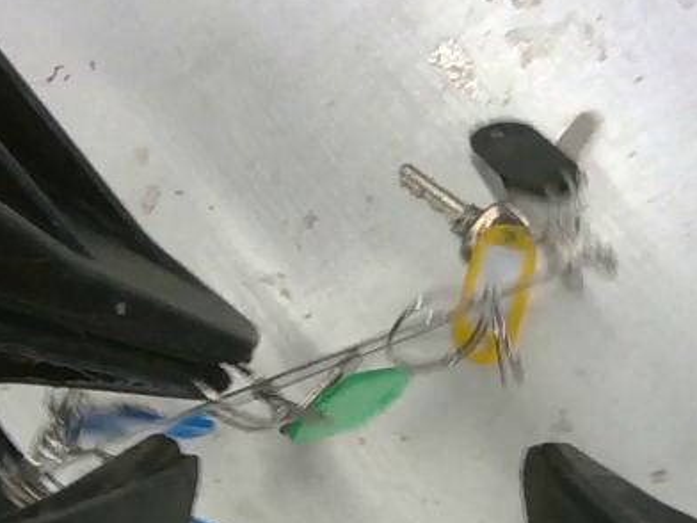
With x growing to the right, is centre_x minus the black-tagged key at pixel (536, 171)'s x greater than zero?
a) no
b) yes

a)

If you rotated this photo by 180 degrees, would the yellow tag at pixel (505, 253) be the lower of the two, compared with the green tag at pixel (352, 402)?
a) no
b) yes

b)

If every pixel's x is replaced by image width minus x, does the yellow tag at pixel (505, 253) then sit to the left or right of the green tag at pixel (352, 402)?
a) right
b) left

b)

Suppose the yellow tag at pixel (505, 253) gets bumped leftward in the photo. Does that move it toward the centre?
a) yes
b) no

a)

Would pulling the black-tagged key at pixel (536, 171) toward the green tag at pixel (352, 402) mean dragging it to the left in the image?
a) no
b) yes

b)

